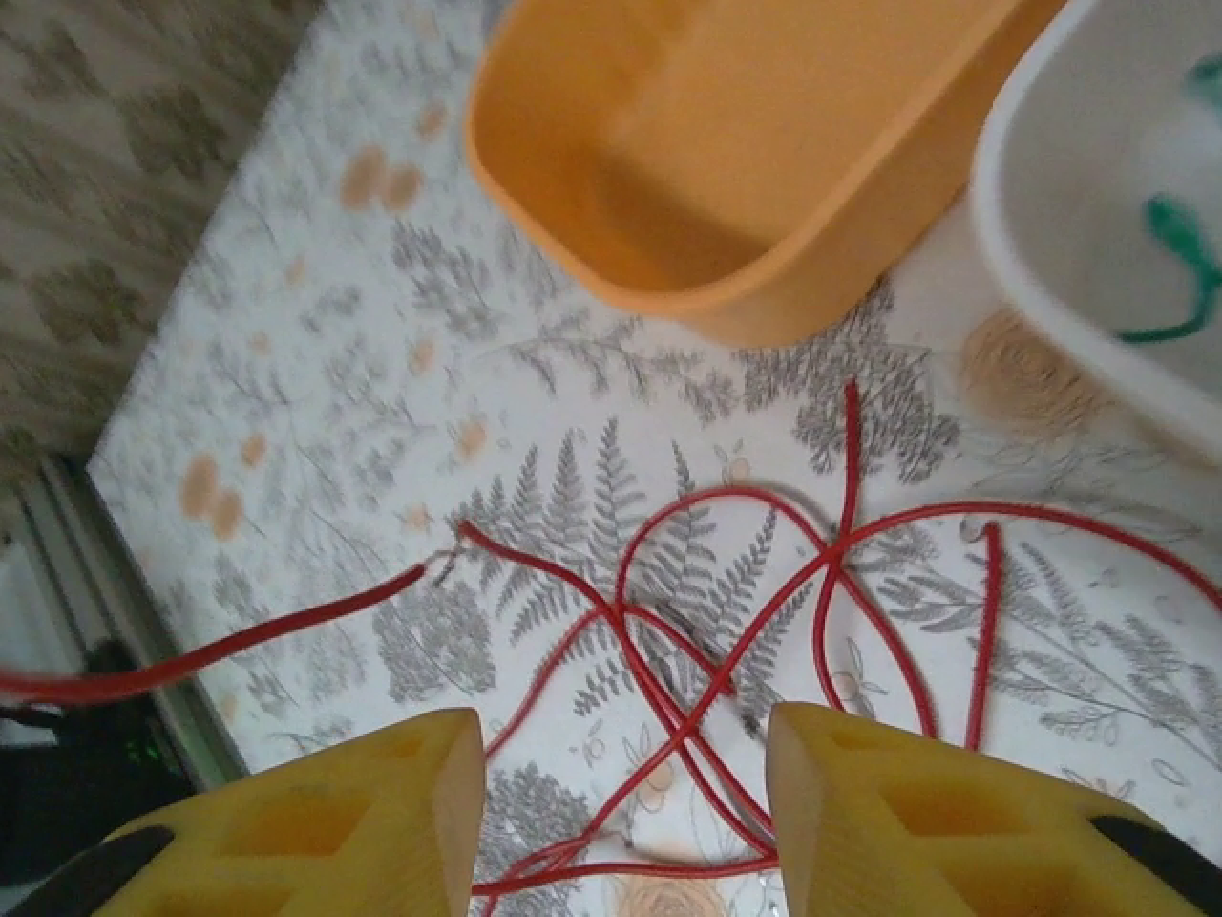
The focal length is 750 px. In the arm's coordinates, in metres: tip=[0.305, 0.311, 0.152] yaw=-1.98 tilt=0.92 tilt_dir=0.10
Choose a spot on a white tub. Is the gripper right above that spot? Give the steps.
White tub: pixel (1070, 211)
Going straight down, the gripper lands at: (896, 722)
Gap right in the picture ≈ 0.066 m
Gap up in the picture ≈ 0.121 m
Picture right, in the arm's axes = (cos(yaw), sin(yaw)) = (cos(-1.98), sin(-1.98)) = (-0.398, -0.917)
Picture up, in the arm's axes = (-sin(yaw), cos(yaw)) = (0.917, -0.398)
Move = gap right × picture right + gap up × picture up = 0.066 × (-0.398, -0.917) + 0.121 × (0.917, -0.398) = (0.085, -0.109) m
Target = tip + move = (0.305, 0.311) + (0.085, -0.109) = (0.390, 0.202) m
Length of the move = √(0.085² + (-0.109)²) = 0.138 m
Lined up (within 0.02 m)? 0.138 ≥ 0.02, so no
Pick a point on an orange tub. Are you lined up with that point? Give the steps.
Orange tub: pixel (764, 134)
Going straight down, the gripper lands at: (896, 722)
Gap right in the picture ≈ -0.016 m
Gap up in the picture ≈ 0.200 m
Picture right, in the arm's axes = (cos(yaw), sin(yaw)) = (cos(-1.98), sin(-1.98)) = (-0.398, -0.917)
Picture up, in the arm's axes = (-sin(yaw), cos(yaw)) = (0.917, -0.398)
Move = gap right × picture right + gap up × picture up = -0.016 × (-0.398, -0.917) + 0.200 × (0.917, -0.398) = (0.190, -0.065) m
Target = tip + move = (0.305, 0.311) + (0.190, -0.065) = (0.495, 0.246) m
Length of the move = √(0.190² + (-0.065)²) = 0.201 m
Lined up (within 0.02 m)? 0.201 ≥ 0.02, so no
